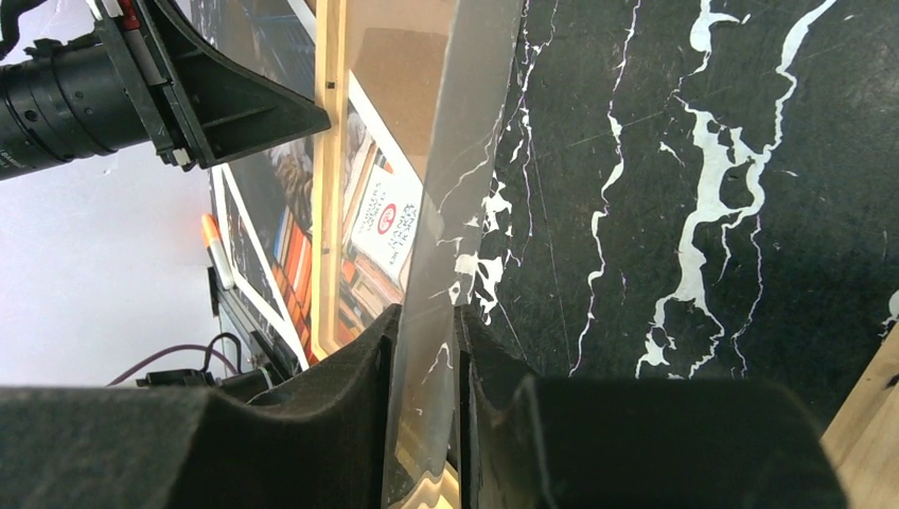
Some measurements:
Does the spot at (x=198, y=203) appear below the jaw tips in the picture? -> no
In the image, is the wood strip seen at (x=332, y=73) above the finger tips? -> yes
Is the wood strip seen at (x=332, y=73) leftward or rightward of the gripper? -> left
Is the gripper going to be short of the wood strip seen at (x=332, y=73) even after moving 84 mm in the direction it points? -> yes
